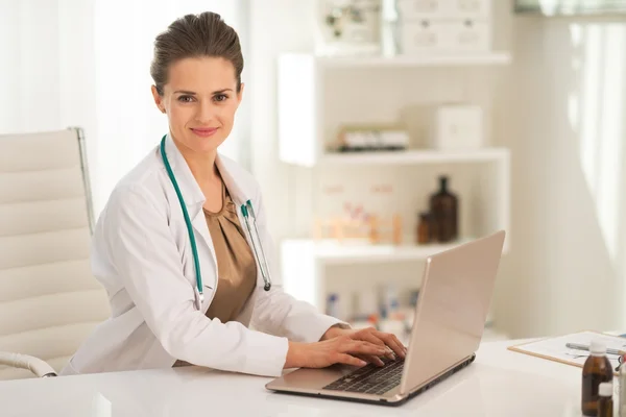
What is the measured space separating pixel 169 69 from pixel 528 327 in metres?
2.48

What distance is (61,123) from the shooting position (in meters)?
3.40

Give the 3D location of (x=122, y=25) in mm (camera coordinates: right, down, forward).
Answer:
(-673, -647, 3457)

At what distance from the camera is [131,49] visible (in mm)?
3480

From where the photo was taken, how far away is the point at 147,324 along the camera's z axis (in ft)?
6.30

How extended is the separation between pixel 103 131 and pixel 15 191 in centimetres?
109

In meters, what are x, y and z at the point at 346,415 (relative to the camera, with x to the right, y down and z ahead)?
(0.05, 0.33, 1.56)

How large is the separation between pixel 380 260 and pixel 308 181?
468 millimetres

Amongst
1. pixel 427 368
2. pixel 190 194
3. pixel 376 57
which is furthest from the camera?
pixel 376 57

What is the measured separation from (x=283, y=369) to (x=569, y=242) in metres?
2.30

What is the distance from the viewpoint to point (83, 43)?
341cm

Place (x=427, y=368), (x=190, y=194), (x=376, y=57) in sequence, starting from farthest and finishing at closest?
(x=376, y=57)
(x=190, y=194)
(x=427, y=368)

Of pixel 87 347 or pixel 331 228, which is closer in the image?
pixel 87 347

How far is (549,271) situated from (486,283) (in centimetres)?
223

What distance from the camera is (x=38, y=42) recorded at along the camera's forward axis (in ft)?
11.0

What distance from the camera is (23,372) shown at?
2422mm

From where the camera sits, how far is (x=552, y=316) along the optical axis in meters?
3.94

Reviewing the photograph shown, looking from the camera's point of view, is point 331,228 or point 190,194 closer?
point 190,194

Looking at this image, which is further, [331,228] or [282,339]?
[331,228]

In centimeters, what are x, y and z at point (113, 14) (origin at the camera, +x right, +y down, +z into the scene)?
(-70, -68, 344)

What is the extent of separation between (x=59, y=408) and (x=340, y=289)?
92.1 inches

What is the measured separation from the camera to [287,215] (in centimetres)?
377

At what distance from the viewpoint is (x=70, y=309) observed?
2.49 m
